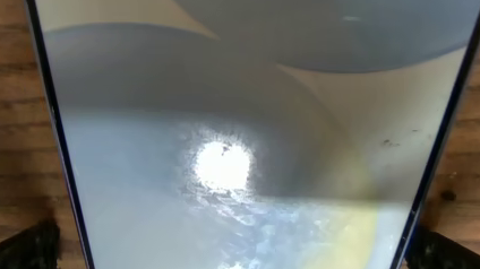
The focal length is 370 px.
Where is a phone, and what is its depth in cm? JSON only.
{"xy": [257, 44], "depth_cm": 6.3}
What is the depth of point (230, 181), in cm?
7.6
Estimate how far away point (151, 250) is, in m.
0.086
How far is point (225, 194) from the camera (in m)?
0.078
